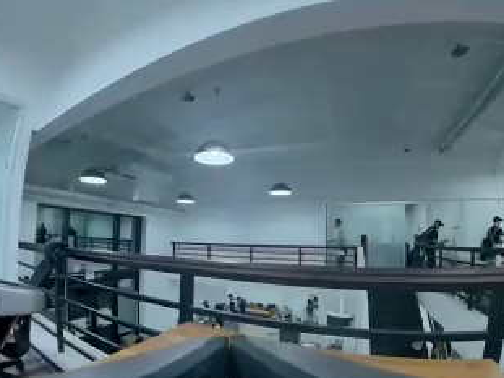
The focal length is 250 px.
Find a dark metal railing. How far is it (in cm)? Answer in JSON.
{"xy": [232, 253], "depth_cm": 688.7}
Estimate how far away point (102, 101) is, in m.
1.690
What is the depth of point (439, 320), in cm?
340.8
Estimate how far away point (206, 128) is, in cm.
486.6
